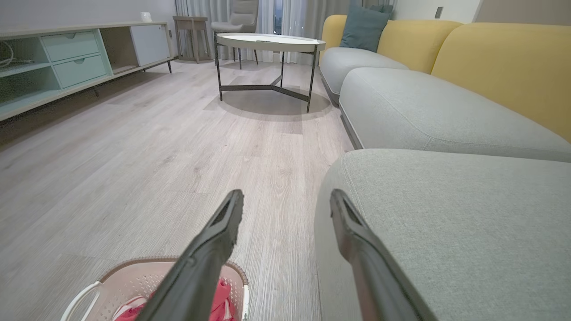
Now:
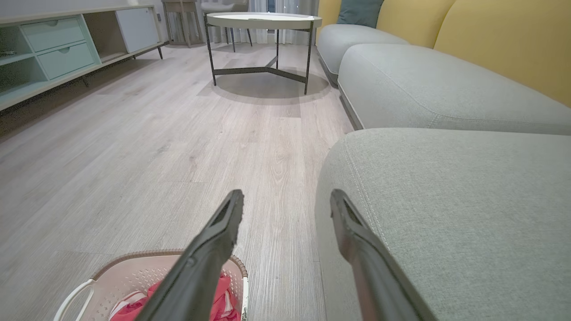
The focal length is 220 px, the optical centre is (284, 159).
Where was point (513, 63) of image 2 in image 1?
[506, 91]
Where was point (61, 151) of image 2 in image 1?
[69, 157]
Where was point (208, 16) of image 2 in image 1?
[218, 36]
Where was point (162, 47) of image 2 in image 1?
[172, 61]
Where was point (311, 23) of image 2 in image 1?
[315, 46]
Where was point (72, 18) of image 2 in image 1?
[89, 31]
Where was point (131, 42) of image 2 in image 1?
[142, 55]
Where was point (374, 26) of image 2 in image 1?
[375, 50]
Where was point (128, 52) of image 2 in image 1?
[139, 65]
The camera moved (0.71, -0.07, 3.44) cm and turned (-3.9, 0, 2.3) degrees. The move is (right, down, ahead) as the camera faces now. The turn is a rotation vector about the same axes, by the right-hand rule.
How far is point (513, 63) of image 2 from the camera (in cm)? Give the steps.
Same point in image 1: (506, 91)
Lens distortion: too large to triangulate
Depth ≈ 91.8 cm
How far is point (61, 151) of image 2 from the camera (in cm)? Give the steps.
Same point in image 1: (69, 157)
Lens distortion: too large to triangulate
Depth ≈ 99.4 cm
